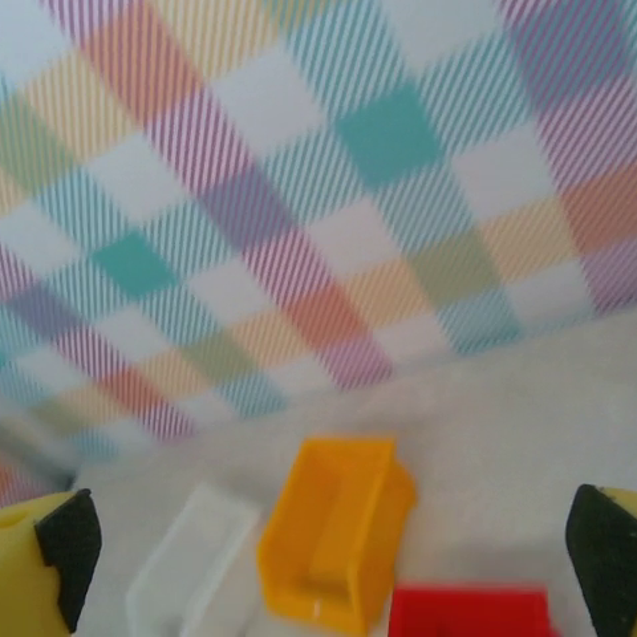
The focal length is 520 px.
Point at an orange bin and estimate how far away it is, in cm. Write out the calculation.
Pixel: (332, 538)
Edges: (273, 511), (398, 544)
Span in the image = √((398 − 273)² + (544 − 511)²) = 129 px
Physical span ≈ 13.0 cm
Depth = focal length × physical span ÷ span in the image = 520 × 13.0 ÷ 129 = 52.4 cm
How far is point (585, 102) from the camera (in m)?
0.483
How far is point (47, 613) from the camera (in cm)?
7.7
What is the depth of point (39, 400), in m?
0.829
